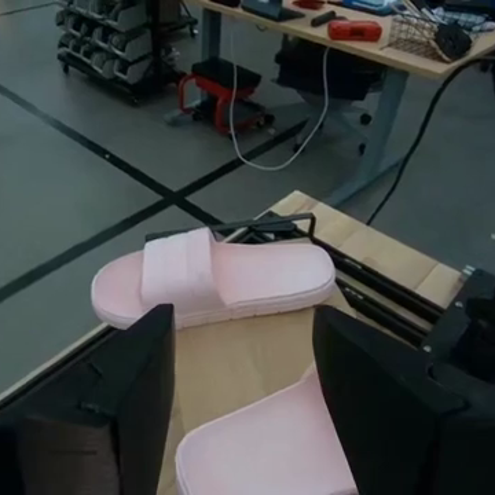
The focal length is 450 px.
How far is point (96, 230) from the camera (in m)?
2.06
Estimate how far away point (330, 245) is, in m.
0.73
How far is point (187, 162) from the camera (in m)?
2.52
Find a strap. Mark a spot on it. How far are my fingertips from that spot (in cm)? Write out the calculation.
Where the fingertips would meet: pixel (246, 329), depth ≈ 11.0 cm
Strap: pixel (179, 283), depth ≈ 41.3 cm
Ahead = object depth - fingertip depth = 41.3 - 11.0 = 30.3 cm
Right of the fingertips ≈ -3.4 cm
Down from the fingertips ≈ 1.1 cm
Total distance = sqrt(ahead^2 + right^2 + down^2) = sqrt(30.3^2 + (-3.4)^2 + 1.1^2) = 30.5 cm
